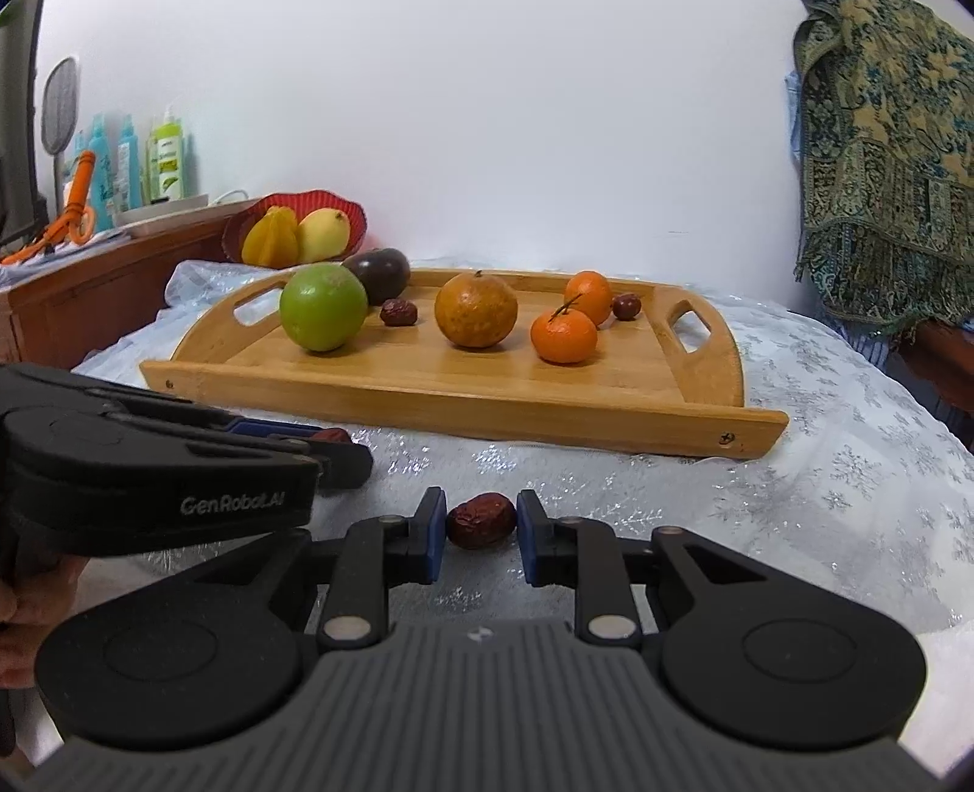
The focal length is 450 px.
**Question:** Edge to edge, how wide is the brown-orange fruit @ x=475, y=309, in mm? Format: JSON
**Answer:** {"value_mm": 54}

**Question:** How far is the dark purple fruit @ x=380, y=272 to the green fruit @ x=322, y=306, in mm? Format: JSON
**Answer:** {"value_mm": 116}

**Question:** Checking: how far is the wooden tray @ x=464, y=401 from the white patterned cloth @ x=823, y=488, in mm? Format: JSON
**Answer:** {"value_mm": 188}

